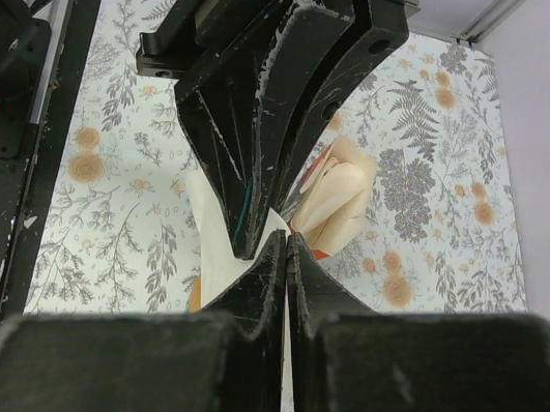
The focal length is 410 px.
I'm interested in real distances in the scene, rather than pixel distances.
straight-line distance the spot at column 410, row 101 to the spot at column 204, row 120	22.9 inches
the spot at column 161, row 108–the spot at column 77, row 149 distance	4.8 inches
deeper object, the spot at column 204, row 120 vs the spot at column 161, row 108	the spot at column 161, row 108
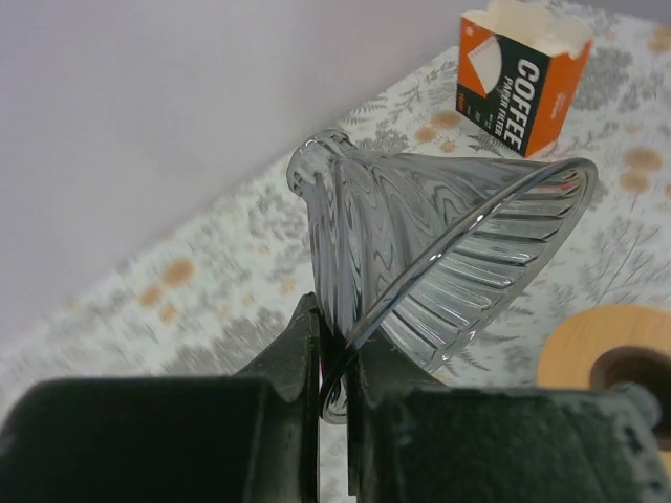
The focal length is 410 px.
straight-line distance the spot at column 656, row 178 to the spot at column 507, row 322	9.9 inches
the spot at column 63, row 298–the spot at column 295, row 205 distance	11.9 inches
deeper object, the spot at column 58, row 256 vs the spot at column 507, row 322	the spot at column 58, row 256
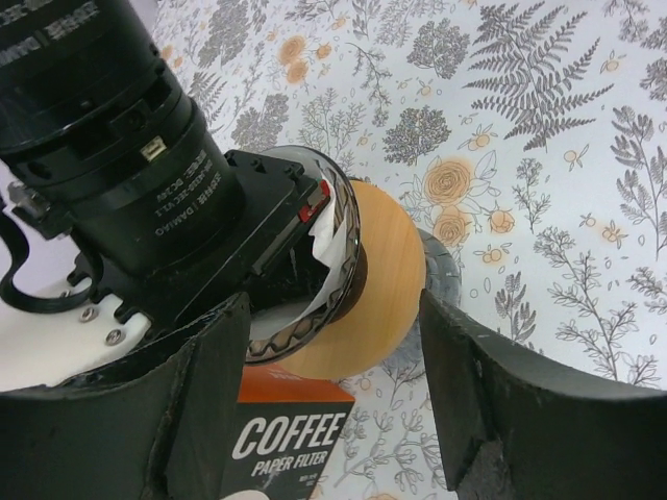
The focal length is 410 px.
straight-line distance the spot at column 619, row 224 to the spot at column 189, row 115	10.5 inches
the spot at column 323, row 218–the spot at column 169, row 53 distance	25.4 inches
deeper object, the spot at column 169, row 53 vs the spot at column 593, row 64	the spot at column 169, row 53
